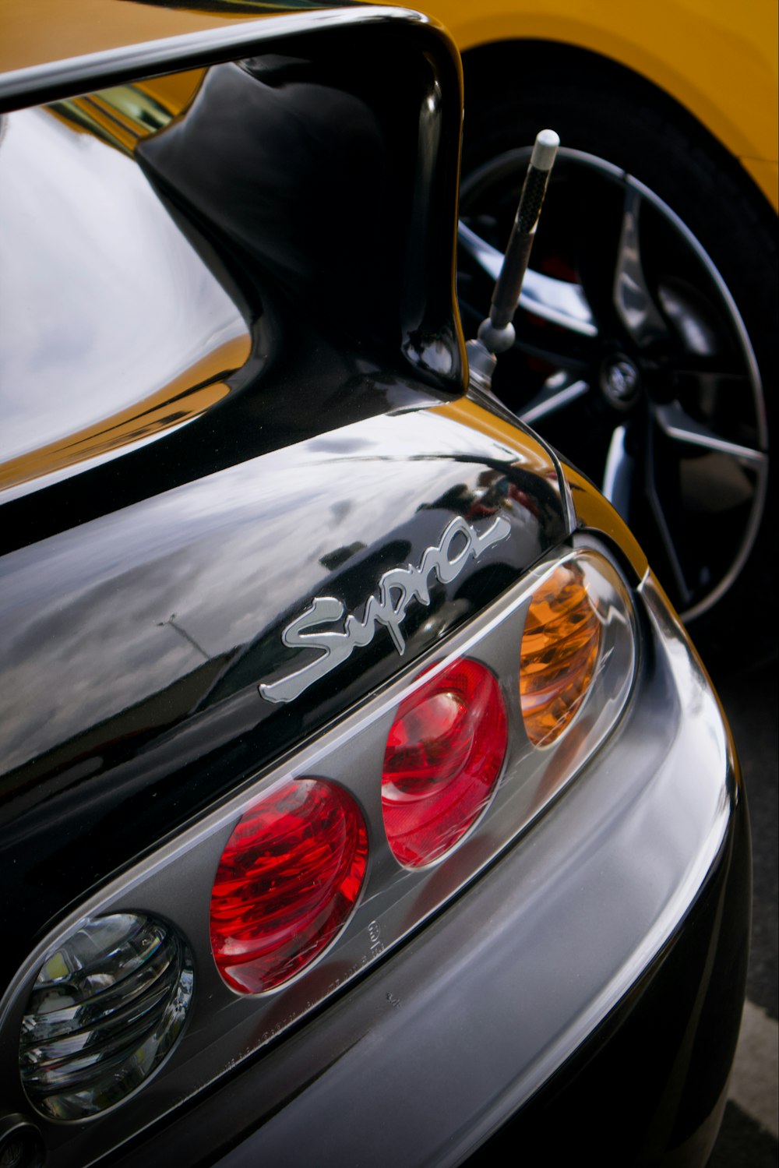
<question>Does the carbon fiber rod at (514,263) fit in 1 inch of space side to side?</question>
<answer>yes</answer>
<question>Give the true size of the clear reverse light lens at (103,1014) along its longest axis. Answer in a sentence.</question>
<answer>Based on the photo, the length of the clear reverse light lens at (103,1014) is estimated at 4.1 inches.</answer>
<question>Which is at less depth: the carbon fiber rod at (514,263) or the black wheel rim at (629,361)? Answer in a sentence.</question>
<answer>Looking at the carbon fiber rod at (514,263) and the black wheel rim at (629,361), the camera sits closer to the carbon fiber rod.</answer>
